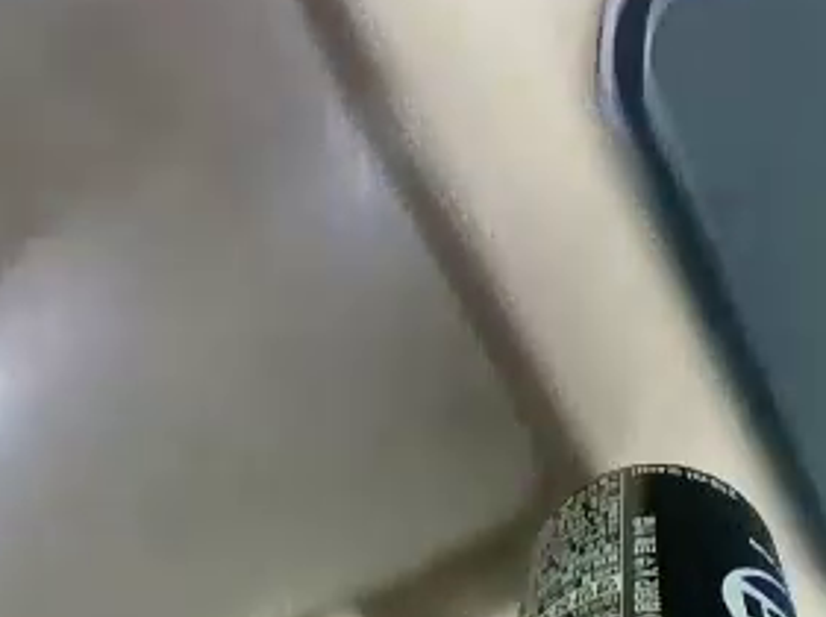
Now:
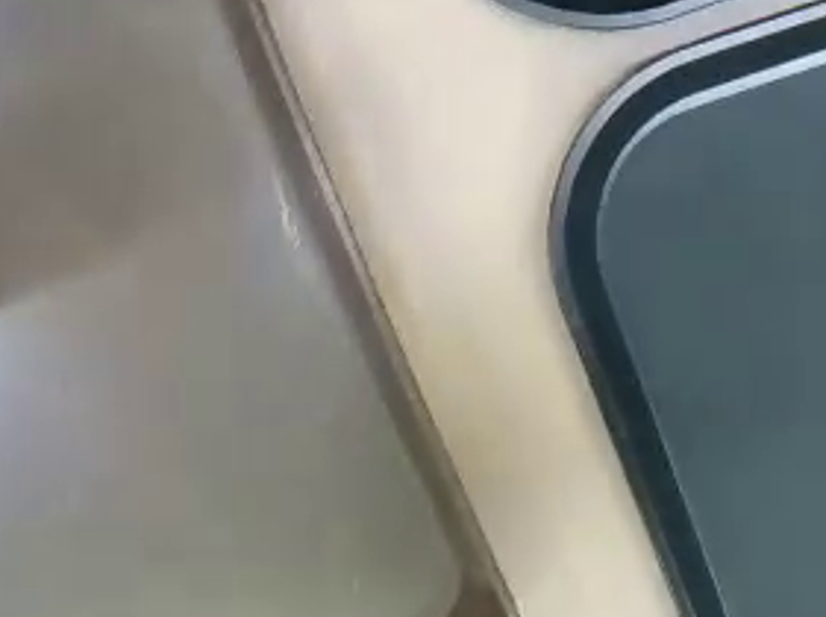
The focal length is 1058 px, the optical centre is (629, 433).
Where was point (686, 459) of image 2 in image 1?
[760, 304]
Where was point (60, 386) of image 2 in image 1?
[110, 311]
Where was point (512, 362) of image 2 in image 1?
[574, 223]
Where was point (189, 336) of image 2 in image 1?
[240, 238]
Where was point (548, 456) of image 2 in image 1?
[620, 317]
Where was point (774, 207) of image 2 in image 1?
[817, 36]
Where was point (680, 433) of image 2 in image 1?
[751, 277]
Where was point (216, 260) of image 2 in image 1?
[260, 155]
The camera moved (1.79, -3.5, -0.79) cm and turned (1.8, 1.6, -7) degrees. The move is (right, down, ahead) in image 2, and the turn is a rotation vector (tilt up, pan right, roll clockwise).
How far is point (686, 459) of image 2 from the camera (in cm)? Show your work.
Match in image 1: (760, 304)
Lens distortion: small
Corrected for the turn = (760, 304) rotated by (-1.8, -1.6, 7) degrees = (742, 353)
Shift in y = 353 − 459 = -106 px
Pixels from centre = 353 − 433 = -80 px
Depth = (focal length × move down − pixels from centre × move ahead) / shift = (1058 × (-3.5) − (-80) × (-0.79)) / (-106) = (-3703 − 63.2) / (-106) = -3766.2 / (-106) = 35.5 cm
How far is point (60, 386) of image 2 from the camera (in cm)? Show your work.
Match in image 1: (110, 311)
Lens distortion: too large to triangulate
Depth ≈ 31.9 cm
